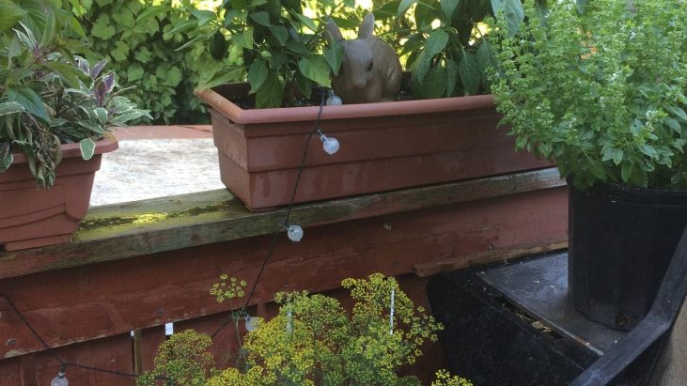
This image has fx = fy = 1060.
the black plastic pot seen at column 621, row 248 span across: 20 cm
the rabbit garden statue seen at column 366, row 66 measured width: 12 cm
